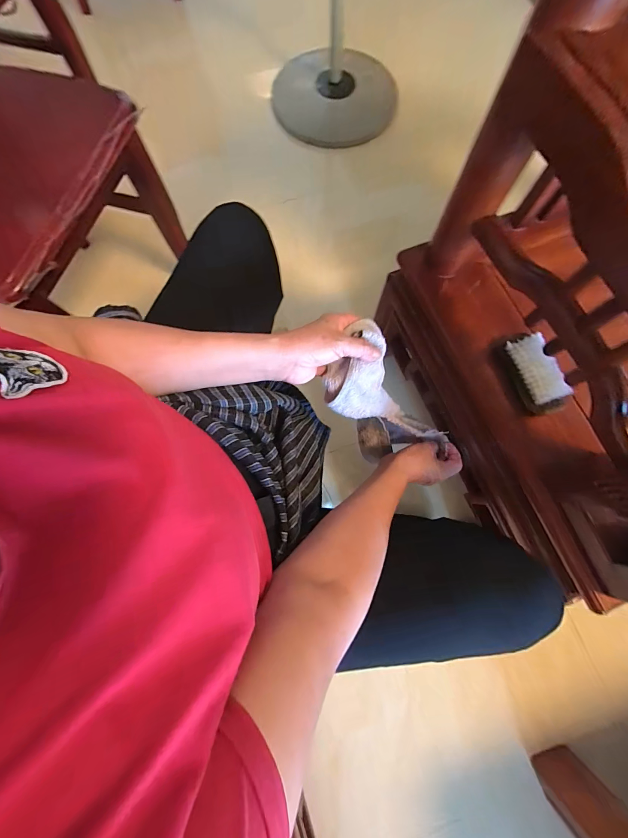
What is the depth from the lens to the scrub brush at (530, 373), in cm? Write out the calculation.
Edges: (514, 337), (553, 409)
Real size across the line of sight ~ 12.0 cm
Size in the image = sqrt((553 - 514)**2 + (409 - 337)**2) = 82 px
Focal length ~ 320 px
Depth = focal length * real size / size in the image = 320 * 12.0 / 82 = 46.8 cm
